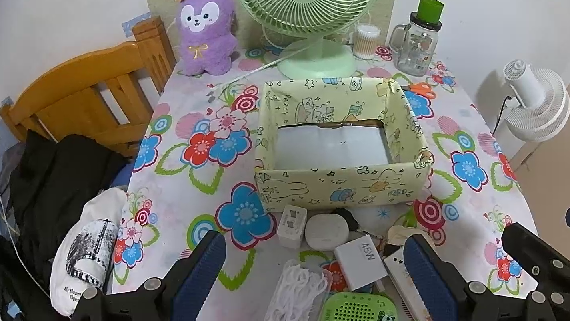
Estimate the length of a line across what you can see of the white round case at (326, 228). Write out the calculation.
Physical span ≈ 4.7 cm
Endpoints: (326, 213), (326, 251)
Span in pixels = 251 - 213 = 38 px
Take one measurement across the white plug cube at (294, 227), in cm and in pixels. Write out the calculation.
Physical span ≈ 2.8 cm
Endpoints: (279, 224), (304, 229)
Span in pixels = sqrt((304 - 279)^2 + (229 - 224)^2) = 25 px
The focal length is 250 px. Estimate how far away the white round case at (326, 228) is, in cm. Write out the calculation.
Distance = focal length * physical span / span in pixels = 250 * 4.7 / 38 = 30.9 cm
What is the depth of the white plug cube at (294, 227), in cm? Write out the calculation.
Distance = focal length * physical span / span in pixels = 250 * 2.8 / 25 = 28.0 cm
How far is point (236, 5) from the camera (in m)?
0.455
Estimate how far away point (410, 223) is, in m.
0.317
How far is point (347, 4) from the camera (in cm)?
30.5
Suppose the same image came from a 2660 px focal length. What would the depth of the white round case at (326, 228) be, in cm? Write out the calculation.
Distance = focal length * physical span / span in pixels = 2660 * 4.7 / 38 = 329.0 cm
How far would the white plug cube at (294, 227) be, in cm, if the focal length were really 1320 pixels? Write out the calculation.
Distance = focal length * physical span / span in pixels = 1320 * 2.8 / 25 = 147.8 cm
